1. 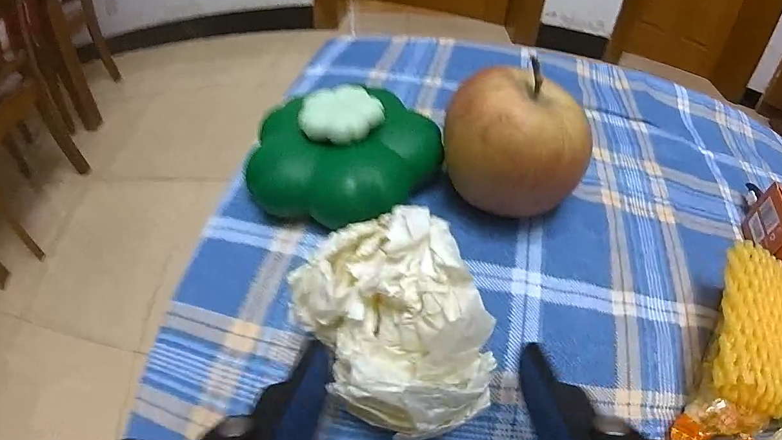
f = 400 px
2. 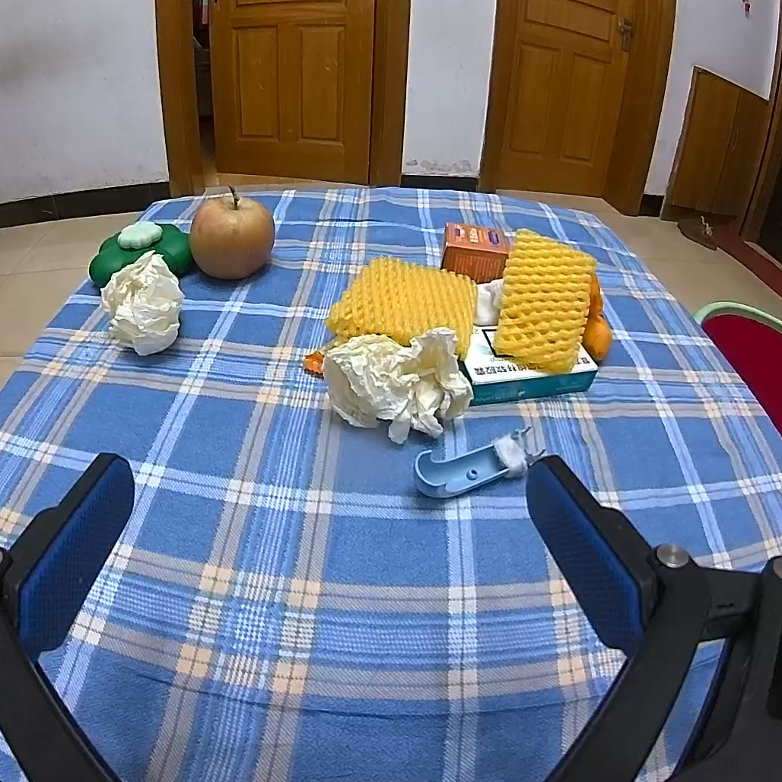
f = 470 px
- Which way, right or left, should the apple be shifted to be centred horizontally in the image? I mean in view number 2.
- right
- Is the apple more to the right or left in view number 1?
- right
